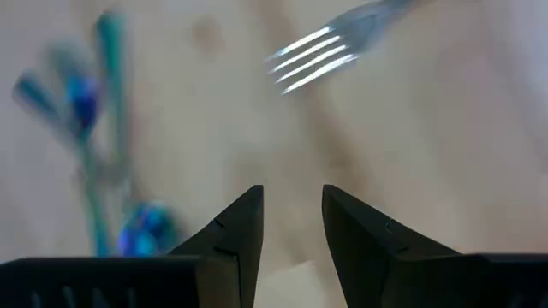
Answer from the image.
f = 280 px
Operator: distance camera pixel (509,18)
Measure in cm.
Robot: It's about 14.5 cm away.
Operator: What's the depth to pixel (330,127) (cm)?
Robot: I'd say 16.3 cm.
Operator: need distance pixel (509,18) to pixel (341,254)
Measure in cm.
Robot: My estimate is 15.6 cm.
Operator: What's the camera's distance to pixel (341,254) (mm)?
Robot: Its depth is about 88 mm.
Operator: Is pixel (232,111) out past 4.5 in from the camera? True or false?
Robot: True.
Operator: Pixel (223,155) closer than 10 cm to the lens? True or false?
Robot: False.
